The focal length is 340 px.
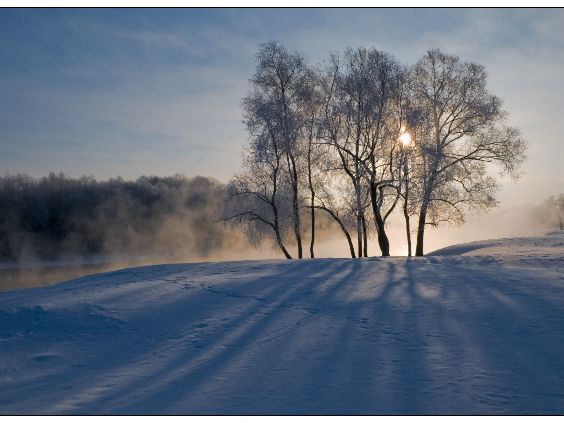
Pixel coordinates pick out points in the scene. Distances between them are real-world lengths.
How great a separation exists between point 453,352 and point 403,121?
1361 cm

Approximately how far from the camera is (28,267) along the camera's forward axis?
29248 mm

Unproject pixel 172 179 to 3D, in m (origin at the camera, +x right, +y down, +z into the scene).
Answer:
(-17.74, -5.29, 56.15)

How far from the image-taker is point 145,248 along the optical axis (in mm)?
41206

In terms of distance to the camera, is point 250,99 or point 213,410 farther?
point 250,99

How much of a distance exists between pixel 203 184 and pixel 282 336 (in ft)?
165

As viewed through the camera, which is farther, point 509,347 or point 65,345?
point 65,345

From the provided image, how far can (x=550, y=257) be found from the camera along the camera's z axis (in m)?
9.66

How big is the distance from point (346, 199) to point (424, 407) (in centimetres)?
1436

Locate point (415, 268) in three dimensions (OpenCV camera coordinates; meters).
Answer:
(3.56, 1.52, 9.11)

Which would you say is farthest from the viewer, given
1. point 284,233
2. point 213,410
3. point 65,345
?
point 284,233

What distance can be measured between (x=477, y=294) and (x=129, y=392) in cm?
590

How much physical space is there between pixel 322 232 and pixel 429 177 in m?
24.8

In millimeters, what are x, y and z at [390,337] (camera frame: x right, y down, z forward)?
(1491, 1732, 4684)

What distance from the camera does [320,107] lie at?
1788 centimetres

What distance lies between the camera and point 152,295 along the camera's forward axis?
6984 millimetres

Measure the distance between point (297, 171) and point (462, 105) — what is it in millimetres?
9026

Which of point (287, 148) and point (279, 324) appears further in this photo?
point (287, 148)

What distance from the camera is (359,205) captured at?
1625cm

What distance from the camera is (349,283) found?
302 inches

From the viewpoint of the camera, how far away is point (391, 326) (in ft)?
16.6

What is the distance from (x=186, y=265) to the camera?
1127 centimetres

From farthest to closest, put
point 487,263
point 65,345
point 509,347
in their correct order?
point 487,263, point 65,345, point 509,347
